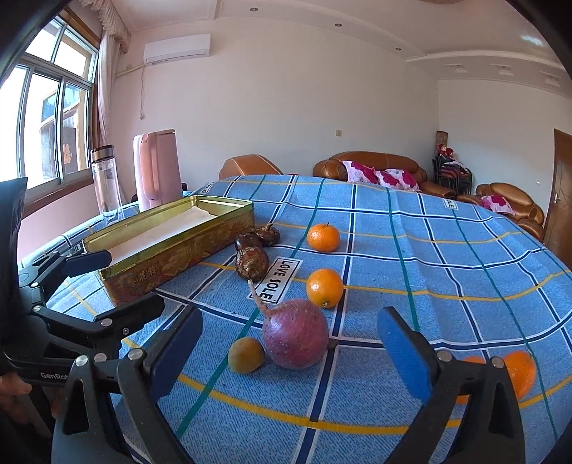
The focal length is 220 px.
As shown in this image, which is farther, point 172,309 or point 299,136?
point 299,136

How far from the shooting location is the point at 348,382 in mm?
132

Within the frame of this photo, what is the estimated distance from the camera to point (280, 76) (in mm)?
2131

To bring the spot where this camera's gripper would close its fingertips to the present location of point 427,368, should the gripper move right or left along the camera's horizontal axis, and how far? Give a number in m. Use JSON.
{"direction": "right", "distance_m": 0.049}

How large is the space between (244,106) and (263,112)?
0.806 feet

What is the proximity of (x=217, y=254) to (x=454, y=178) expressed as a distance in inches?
156.97

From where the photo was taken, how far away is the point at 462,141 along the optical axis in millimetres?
2808

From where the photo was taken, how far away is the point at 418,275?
24.4 cm

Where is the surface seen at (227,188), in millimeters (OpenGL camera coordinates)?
(-156, 146, -537)

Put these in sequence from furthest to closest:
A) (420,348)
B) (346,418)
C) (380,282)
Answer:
(380,282) > (346,418) > (420,348)

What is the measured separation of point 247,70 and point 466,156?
3.929 meters

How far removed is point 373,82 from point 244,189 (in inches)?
133.45

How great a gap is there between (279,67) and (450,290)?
2.956 meters

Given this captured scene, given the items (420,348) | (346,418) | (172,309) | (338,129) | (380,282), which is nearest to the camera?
(420,348)

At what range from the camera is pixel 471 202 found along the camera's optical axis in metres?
2.295

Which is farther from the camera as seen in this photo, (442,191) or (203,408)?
(442,191)

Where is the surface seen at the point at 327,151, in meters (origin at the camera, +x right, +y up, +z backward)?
(0.531, 1.286, -2.769)

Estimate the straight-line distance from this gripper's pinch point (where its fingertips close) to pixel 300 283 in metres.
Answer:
0.117

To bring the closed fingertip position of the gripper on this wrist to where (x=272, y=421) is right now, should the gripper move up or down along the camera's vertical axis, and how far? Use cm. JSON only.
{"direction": "down", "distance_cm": 7.6}

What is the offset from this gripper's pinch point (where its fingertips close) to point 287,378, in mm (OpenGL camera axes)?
(-2, -61, -10)

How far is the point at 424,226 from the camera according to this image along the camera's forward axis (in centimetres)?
36.5

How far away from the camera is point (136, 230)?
1.194 feet

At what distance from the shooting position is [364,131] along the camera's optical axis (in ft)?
9.202

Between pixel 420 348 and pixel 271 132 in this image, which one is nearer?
pixel 420 348

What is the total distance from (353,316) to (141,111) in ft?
9.325

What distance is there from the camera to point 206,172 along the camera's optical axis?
7.796ft

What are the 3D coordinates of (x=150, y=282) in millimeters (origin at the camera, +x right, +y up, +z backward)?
(-169, -45, -228)
